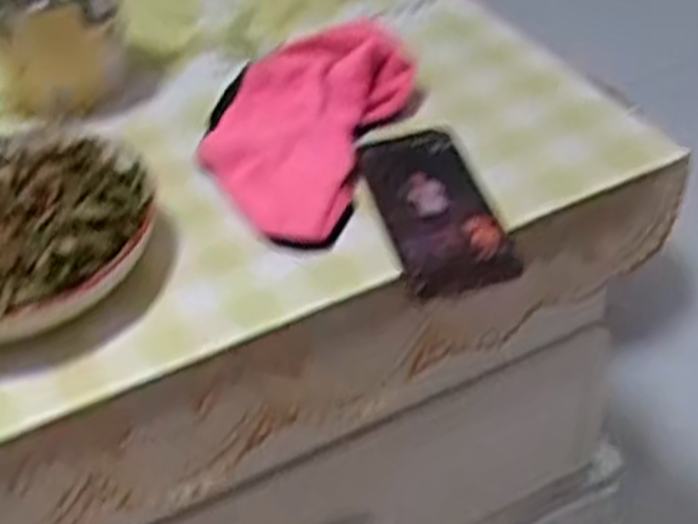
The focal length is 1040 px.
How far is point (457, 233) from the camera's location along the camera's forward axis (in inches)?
27.41

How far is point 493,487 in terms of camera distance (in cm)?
94.2

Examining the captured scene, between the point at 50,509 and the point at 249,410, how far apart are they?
0.14 meters

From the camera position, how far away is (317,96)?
78.0cm

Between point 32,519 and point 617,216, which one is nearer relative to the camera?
point 32,519

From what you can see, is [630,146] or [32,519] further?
[630,146]

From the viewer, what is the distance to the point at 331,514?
83.0 centimetres

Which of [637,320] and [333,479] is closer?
[333,479]

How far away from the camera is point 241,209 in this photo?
0.74m

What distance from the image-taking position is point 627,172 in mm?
764

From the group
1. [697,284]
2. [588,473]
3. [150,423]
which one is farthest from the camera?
[697,284]

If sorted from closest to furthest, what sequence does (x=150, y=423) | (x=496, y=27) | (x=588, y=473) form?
1. (x=150, y=423)
2. (x=496, y=27)
3. (x=588, y=473)

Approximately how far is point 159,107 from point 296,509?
1.090 feet

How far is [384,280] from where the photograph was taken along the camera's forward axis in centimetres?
69.0

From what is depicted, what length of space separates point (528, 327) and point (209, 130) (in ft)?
0.98

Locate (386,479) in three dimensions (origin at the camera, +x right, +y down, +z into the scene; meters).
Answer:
(0.030, 0.174, 0.828)

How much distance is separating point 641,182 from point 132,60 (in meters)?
0.50

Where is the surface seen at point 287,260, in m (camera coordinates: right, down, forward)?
(-0.042, -0.001, 0.706)

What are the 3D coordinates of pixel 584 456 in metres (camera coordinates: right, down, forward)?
(0.233, 0.193, 1.033)

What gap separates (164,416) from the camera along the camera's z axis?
0.64m

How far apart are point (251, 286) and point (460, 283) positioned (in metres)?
0.14

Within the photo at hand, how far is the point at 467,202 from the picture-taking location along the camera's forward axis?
2.346ft

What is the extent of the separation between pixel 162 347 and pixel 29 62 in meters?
0.29
